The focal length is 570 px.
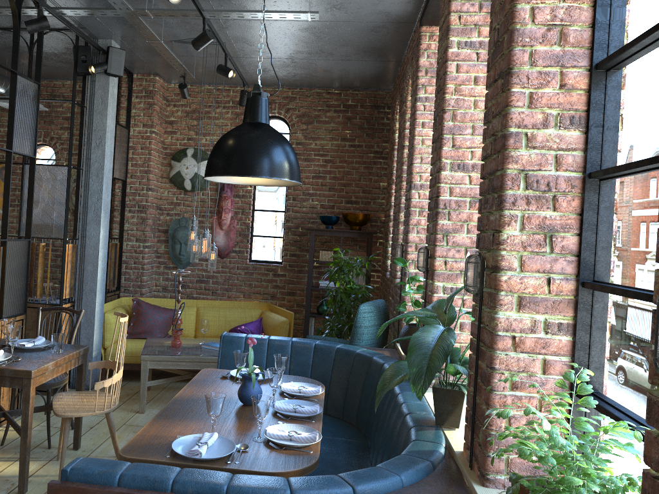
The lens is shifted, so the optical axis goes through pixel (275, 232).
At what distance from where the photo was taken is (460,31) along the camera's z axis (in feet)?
9.92

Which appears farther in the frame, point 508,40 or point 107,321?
point 107,321

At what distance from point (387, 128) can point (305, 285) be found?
6.75 ft

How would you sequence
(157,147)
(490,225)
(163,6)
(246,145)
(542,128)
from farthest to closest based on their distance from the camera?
(157,147)
(163,6)
(246,145)
(490,225)
(542,128)

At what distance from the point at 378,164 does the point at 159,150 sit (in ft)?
8.43

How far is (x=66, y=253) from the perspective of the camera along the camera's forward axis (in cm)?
522

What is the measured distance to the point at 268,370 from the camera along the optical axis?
10.2ft

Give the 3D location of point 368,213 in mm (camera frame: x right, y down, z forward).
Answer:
(1075, -215, 6577)

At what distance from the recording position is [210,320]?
6.38 meters

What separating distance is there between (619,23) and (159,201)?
5663 mm

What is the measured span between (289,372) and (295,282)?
264 cm

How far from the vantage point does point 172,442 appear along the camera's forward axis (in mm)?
2464

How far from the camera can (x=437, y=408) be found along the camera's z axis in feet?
7.85

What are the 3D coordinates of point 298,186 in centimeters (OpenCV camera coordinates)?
(26, -54, 667)

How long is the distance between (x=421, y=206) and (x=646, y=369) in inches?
112

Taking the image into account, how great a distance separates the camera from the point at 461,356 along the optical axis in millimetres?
2372

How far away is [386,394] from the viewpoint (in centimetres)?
317

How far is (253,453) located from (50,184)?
3.65 m

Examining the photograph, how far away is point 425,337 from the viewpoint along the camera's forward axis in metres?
2.27

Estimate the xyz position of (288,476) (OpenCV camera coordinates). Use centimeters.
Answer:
(5, 97, 224)

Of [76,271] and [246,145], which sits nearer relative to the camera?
[246,145]

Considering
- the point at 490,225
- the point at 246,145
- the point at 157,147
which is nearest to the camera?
the point at 490,225

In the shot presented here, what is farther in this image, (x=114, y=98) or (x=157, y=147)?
(x=157, y=147)
